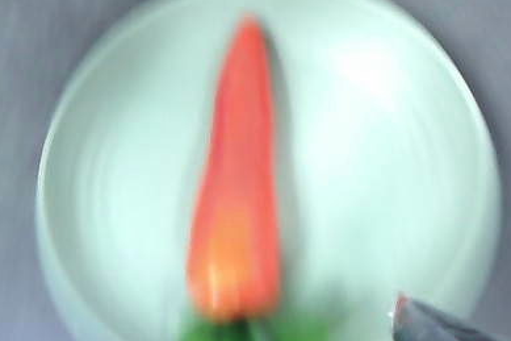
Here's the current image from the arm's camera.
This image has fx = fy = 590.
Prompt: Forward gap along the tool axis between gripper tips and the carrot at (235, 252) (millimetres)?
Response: 98

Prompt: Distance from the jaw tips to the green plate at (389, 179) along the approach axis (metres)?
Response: 0.135

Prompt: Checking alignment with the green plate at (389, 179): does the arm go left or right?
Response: right

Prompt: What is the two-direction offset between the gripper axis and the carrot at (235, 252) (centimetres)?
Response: 1.8 right and 3.5 down

